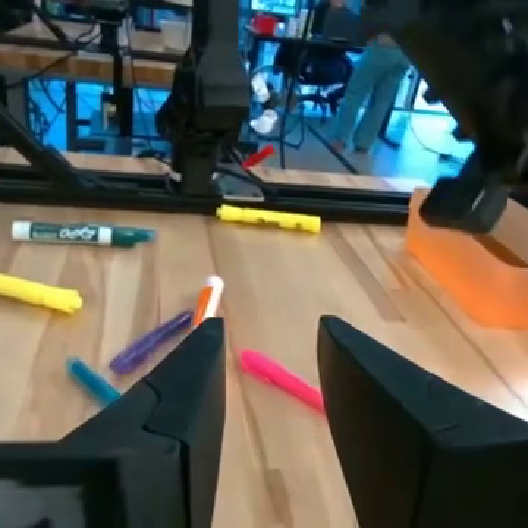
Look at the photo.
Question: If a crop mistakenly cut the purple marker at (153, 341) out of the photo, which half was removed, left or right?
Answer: Left

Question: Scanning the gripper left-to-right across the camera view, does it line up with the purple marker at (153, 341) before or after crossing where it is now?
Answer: Before

